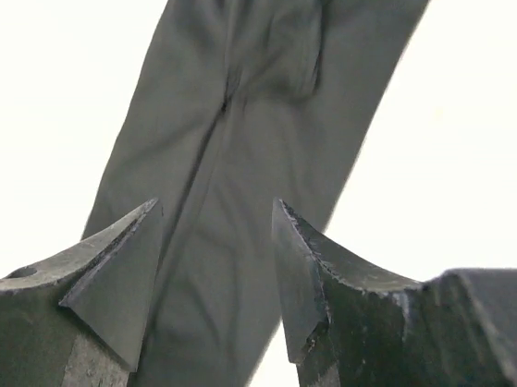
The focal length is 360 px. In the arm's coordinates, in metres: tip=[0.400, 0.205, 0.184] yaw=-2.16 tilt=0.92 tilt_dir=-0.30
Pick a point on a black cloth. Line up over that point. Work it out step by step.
Black cloth: at (279, 41)
Spot straight below the gripper: (295, 183)
Offset right in the image ≈ -0.013 m
Offset up in the image ≈ 0.122 m
Image right, in the arm's axes = (cos(yaw), sin(yaw)) = (cos(-2.16), sin(-2.16)) = (-0.556, -0.831)
Image up, in the arm's axes = (-sin(yaw), cos(yaw)) = (0.831, -0.556)
Move = offset right · image right + offset up · image up = -0.013 · (-0.556, -0.831) + 0.122 · (0.831, -0.556) = (0.109, -0.057) m
Goal = tip + move = (0.400, 0.205) + (0.109, -0.057) = (0.509, 0.148) m
Length of the move = √(0.109² + (-0.057)²) = 0.123 m
Lined up before the move (within 0.02 m)? 0.123 ≥ 0.02, so no
